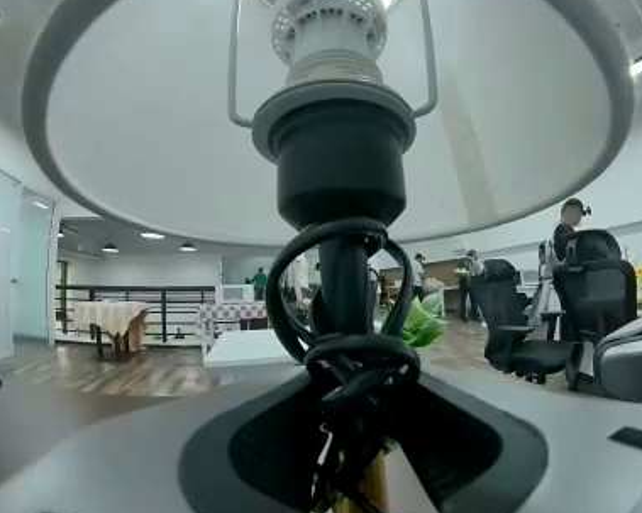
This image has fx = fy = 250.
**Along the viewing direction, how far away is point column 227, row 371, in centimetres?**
88.3 centimeters.

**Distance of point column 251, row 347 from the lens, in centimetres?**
105.9 centimeters.

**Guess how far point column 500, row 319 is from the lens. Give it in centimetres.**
153.2 centimeters.

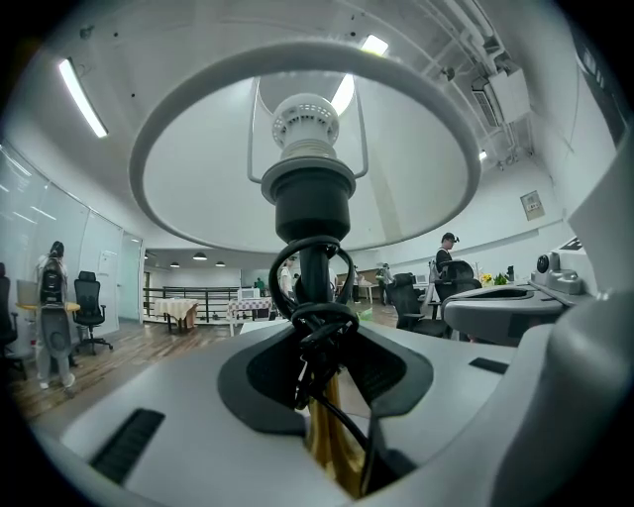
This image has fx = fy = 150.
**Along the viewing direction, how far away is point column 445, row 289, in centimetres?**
98.5 centimeters.

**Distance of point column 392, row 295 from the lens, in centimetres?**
173.1 centimeters.

